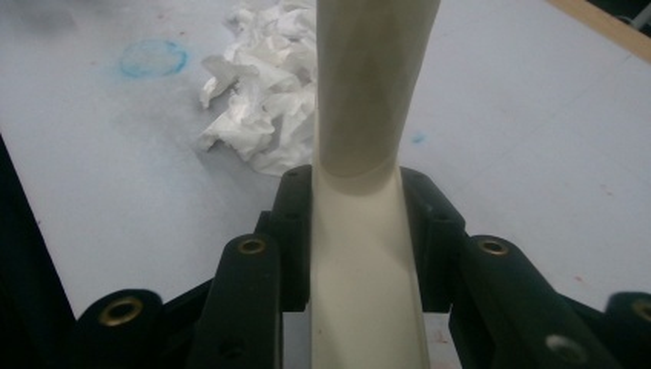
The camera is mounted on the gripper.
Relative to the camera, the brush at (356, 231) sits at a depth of 8.7 cm.
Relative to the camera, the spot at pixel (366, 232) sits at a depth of 8.7 cm.
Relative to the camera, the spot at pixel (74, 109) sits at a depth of 22.3 cm.
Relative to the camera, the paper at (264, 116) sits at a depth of 22.1 cm.
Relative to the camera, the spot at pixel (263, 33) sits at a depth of 27.8 cm.
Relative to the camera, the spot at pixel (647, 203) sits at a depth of 23.5 cm.
